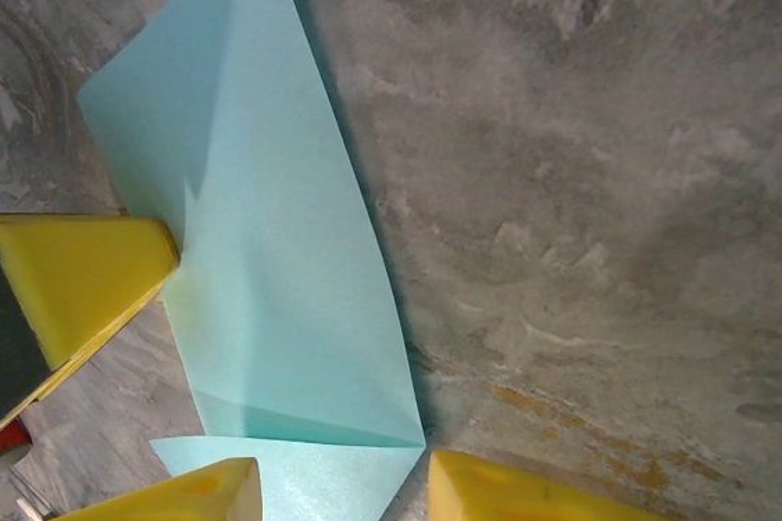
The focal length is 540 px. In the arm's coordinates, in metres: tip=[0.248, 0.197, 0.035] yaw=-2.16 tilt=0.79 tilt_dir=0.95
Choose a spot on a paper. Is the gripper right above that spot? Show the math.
Paper: pixel (209, 117)
Going straight down, the gripper lands at: (422, 420)
Gap right in the image ~ -0.060 m
Gap up in the image ~ 0.054 m
Image right, in the arm's axes = (cos(yaw), sin(yaw)) = (cos(-2.16), sin(-2.16)) = (-0.556, -0.831)
Image up, in the arm's axes = (-sin(yaw), cos(yaw)) = (0.831, -0.556)
Move = gap right * image right + gap up * image up = -0.060 * (-0.556, -0.831) + 0.054 * (0.831, -0.556) = (0.078, 0.020) m
New position = tip + move = (0.248, 0.197) + (0.078, 0.020) = (0.326, 0.217) m
Length of the move = sqrt(0.078**2 + 0.020**2) = 0.081 m
Lined up (within 0.02 m)? 0.081 >= 0.02, so no
